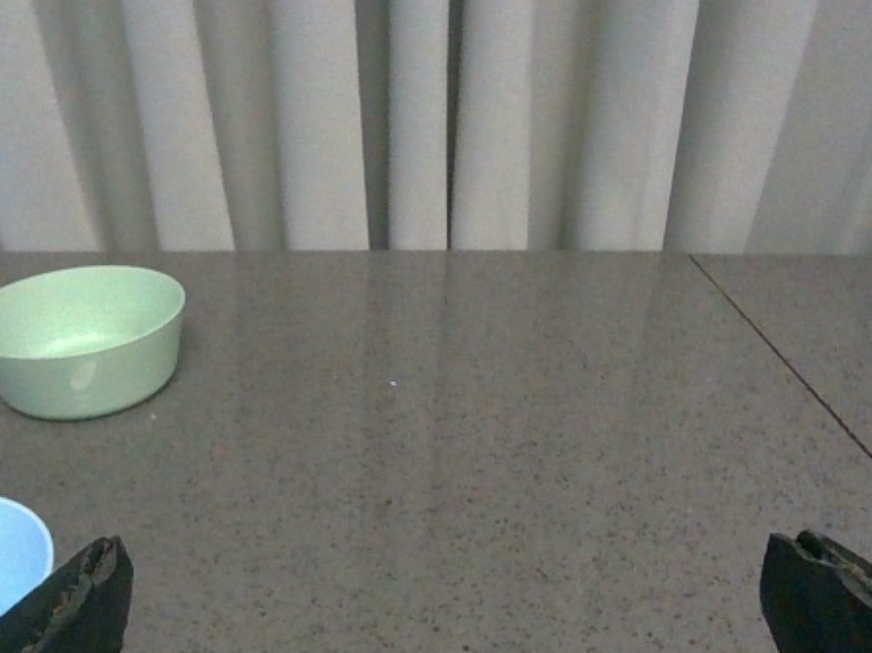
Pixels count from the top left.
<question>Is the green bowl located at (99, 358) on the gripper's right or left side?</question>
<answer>Left</answer>
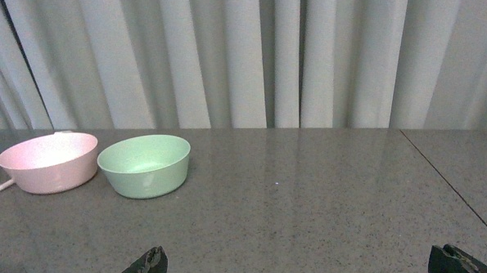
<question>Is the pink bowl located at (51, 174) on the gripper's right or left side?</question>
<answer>Left</answer>
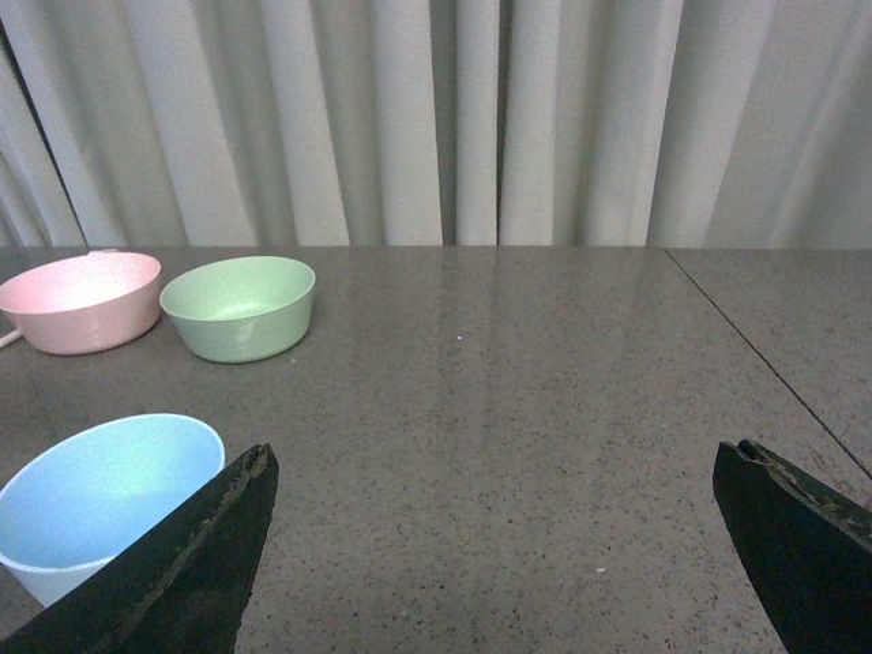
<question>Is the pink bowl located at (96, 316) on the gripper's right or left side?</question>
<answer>Left</answer>
